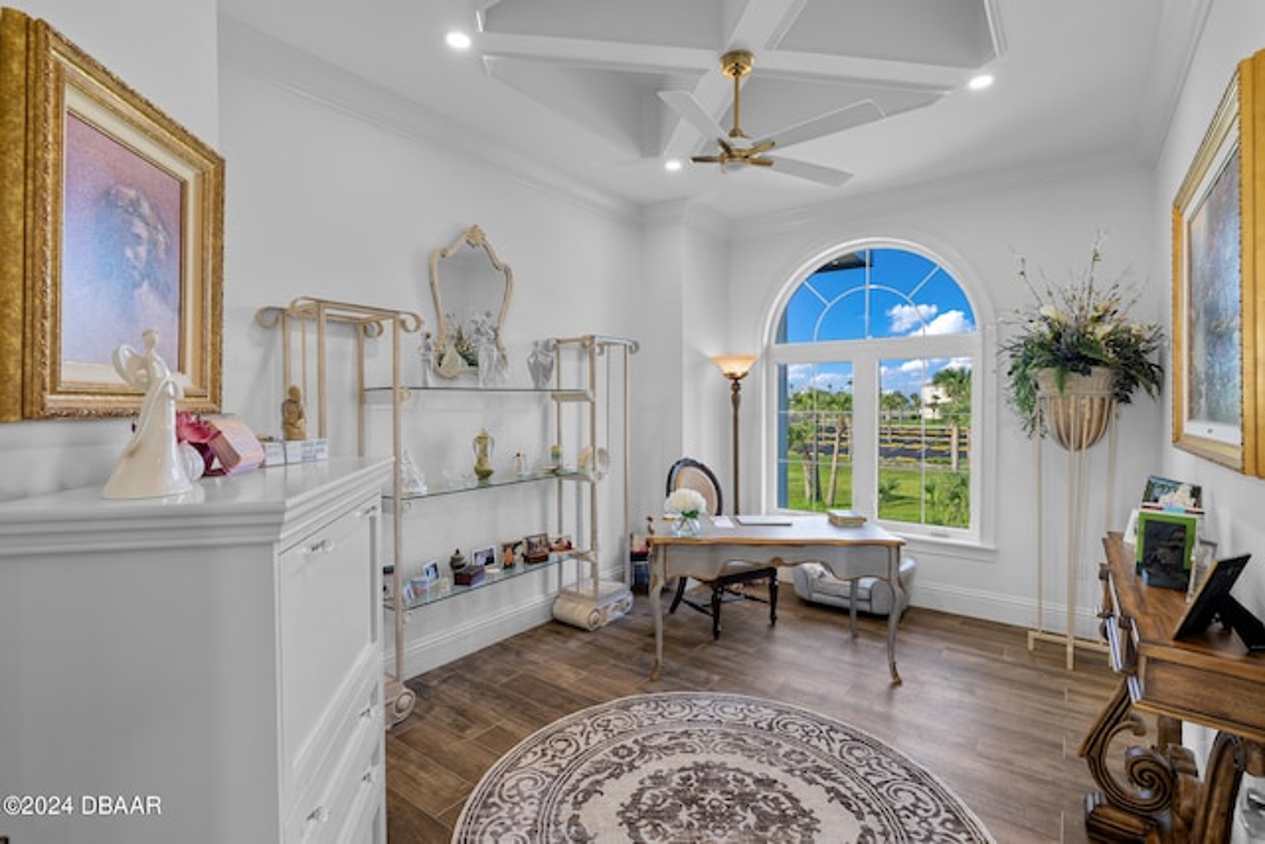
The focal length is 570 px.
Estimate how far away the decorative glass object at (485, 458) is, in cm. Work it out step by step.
Endpoints: (483, 430), (484, 481)
Real size: about 29.5 cm
Size in pixels = sqrt((484 - 483)^2 + (481 - 430)^2) = 51 px
Distance from the camera = focal length * real size / size in pixels = 570 * 29.5 / 51 = 329.7 cm
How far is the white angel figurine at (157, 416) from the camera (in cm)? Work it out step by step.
Endpoints: (145, 330), (144, 500)
Real size: about 32.8 cm
Size in pixels = sqrt((145 - 144)^2 + (500 - 330)^2) = 170 px
Distance from the camera = focal length * real size / size in pixels = 570 * 32.8 / 170 = 110.0 cm
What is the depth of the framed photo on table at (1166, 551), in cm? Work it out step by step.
Endpoints: (1166, 512), (1166, 589)
Real size: about 24.2 cm
Size in pixels = 589 - 512 = 77 px
Distance from the camera = focal length * real size / size in pixels = 570 * 24.2 / 77 = 179.1 cm
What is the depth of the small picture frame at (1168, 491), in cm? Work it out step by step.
Endpoints: (1143, 490), (1202, 497)
Real size: about 23.2 cm
Size in pixels = sqrt((1202 - 1143)^2 + (497 - 490)^2) = 59 px
Distance from the camera = focal length * real size / size in pixels = 570 * 23.2 / 59 = 224.1 cm
